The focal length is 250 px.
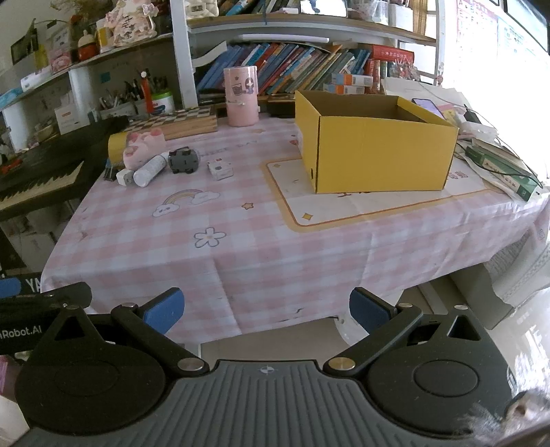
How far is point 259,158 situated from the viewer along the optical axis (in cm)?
47.5

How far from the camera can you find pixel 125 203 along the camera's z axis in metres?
0.386

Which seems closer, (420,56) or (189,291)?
(189,291)

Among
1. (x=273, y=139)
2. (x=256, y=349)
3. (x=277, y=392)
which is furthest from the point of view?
(x=256, y=349)

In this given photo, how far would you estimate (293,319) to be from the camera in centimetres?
39.6

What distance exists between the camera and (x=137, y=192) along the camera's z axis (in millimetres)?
412

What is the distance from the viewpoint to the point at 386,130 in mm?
300

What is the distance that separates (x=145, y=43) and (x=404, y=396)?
1.038 m

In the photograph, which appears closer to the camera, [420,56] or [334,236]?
[334,236]

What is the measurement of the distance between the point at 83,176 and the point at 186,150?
0.286 meters

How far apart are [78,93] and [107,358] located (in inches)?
38.77

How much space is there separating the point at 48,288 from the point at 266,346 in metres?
0.818

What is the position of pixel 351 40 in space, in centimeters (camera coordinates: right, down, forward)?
(34.2, -74.3, 77.3)

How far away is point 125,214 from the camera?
0.362m

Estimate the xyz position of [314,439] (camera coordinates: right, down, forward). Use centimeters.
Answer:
(0.9, 3.9, 3.5)

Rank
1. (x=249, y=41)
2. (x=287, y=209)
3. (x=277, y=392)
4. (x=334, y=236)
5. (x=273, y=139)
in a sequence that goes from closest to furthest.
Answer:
(x=277, y=392) → (x=334, y=236) → (x=287, y=209) → (x=273, y=139) → (x=249, y=41)

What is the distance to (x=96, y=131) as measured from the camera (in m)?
0.615

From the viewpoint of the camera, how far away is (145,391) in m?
0.044

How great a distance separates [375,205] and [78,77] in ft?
3.258

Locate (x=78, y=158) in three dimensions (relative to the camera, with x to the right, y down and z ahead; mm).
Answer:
(-512, -191, 552)

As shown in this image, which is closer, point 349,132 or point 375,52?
point 349,132

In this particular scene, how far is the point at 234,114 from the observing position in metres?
0.622

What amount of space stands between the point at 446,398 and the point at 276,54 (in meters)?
0.907
